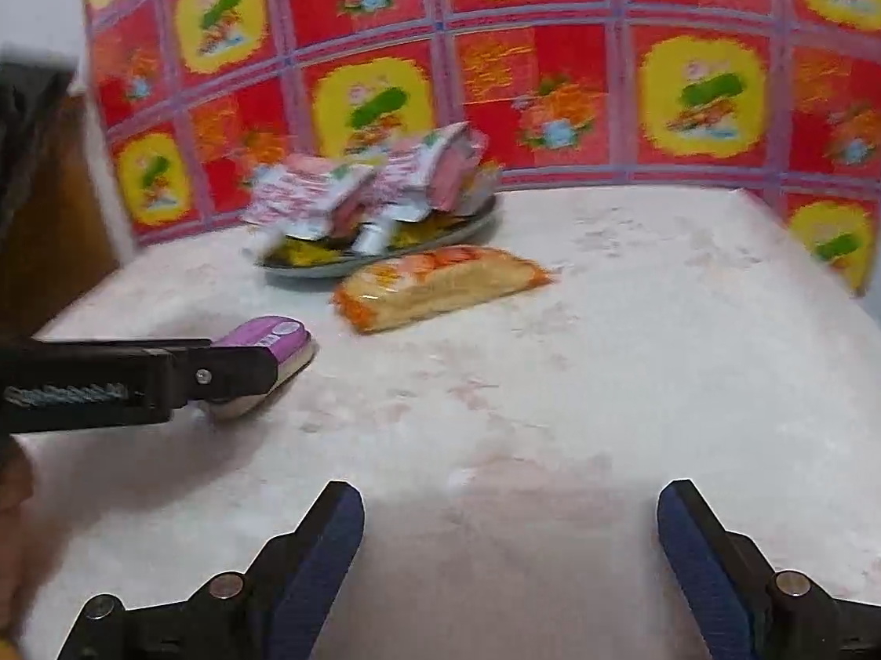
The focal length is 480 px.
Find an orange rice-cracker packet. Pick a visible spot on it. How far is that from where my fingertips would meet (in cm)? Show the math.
Where the fingertips would meet: pixel (516, 491), depth: about 12.9 cm
Orange rice-cracker packet: pixel (413, 288), depth: about 21.2 cm
Forward = object depth - fingertip depth = 21.2 - 12.9 = 8.3 cm
Right of the fingertips: about -4.5 cm
Down from the fingertips: about -6.8 cm
Straight-line distance = sqrt(forward^2 + right^2 + down^2) = sqrt(8.3^2 + (-4.5)^2 + (-6.8)^2) = 11.6 cm
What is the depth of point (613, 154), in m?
0.387
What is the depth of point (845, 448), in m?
0.121
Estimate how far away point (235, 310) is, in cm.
25.8
